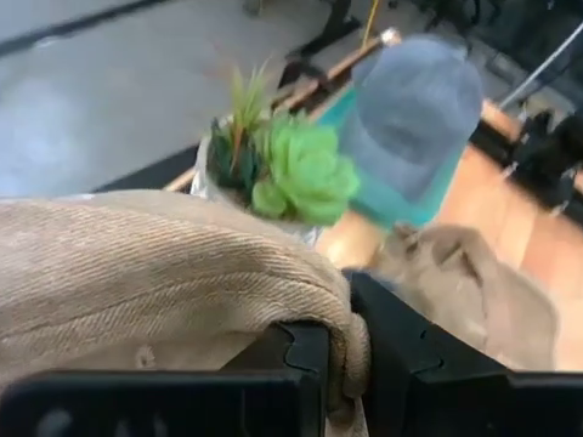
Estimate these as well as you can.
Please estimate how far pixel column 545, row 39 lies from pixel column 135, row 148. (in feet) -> Approx. 9.9 ft
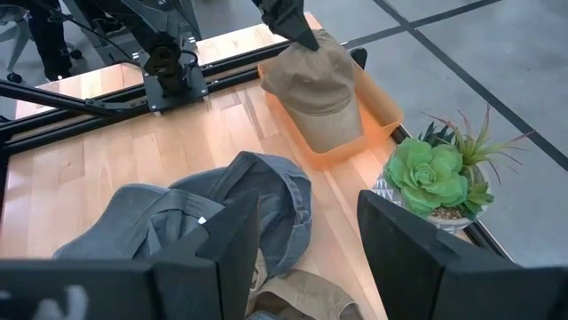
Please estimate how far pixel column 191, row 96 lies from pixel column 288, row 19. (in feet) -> Approx. 0.9 ft
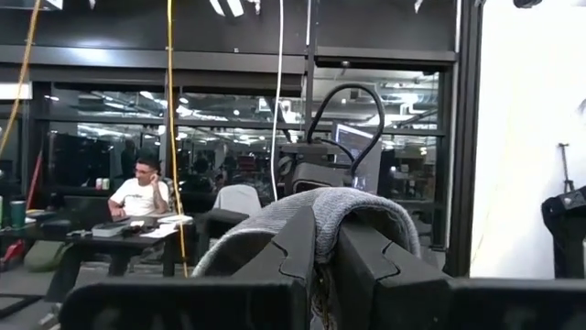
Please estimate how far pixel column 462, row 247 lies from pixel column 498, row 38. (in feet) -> Approx. 10.7 ft
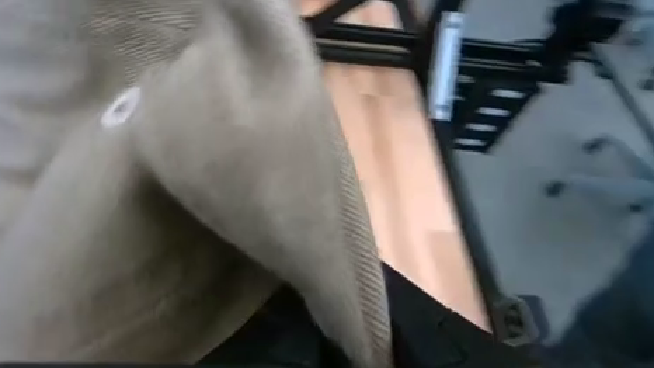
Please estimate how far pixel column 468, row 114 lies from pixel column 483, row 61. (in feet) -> Approx. 0.4 ft
